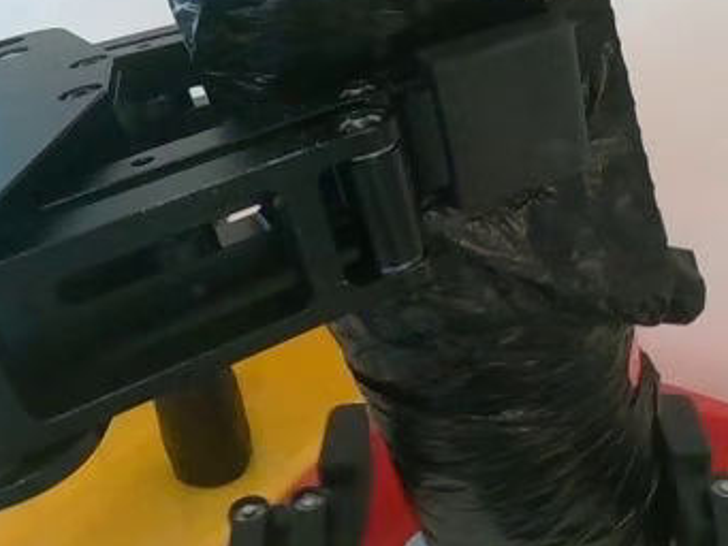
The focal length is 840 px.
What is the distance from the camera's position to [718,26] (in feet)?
1.265

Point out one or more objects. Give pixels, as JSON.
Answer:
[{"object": "garbage bag", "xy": [517, 389]}]

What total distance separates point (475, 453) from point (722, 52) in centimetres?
33.3

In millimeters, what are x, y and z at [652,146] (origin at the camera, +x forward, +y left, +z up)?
(443, -158, 70)

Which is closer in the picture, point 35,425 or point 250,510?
point 35,425

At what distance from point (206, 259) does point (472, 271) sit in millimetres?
35

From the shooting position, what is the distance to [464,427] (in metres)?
0.129

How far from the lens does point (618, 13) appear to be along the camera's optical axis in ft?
1.374

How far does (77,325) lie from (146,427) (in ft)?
1.433

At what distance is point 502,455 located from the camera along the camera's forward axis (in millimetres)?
131

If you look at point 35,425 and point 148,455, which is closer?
point 35,425

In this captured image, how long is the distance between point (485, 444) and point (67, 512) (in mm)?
424

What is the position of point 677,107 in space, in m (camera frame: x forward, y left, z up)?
(0.422, -0.165, 0.087)

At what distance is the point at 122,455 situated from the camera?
52.3cm

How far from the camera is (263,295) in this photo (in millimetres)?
112

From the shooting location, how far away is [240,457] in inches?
19.83

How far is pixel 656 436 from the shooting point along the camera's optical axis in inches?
5.65
